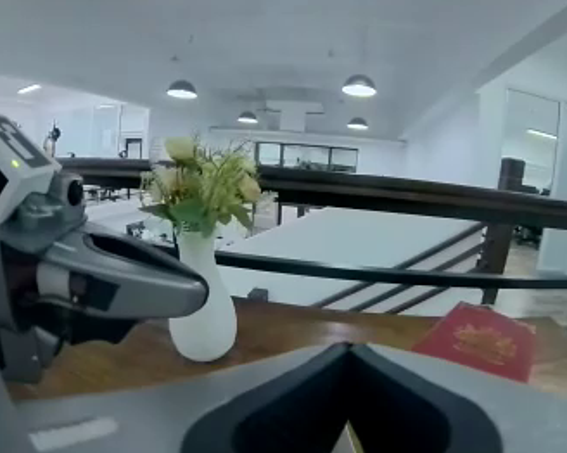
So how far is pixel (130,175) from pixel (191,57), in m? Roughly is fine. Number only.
4.8
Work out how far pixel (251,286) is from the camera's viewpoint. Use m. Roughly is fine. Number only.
2.3
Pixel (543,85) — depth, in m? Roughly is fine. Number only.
1.9
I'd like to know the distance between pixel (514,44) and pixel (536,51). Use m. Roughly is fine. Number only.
0.2
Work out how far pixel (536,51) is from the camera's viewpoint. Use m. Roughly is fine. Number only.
1.1
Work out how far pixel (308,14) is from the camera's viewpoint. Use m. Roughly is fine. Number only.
3.0
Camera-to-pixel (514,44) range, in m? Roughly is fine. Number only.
1.2
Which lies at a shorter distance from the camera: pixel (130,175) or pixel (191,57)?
pixel (130,175)
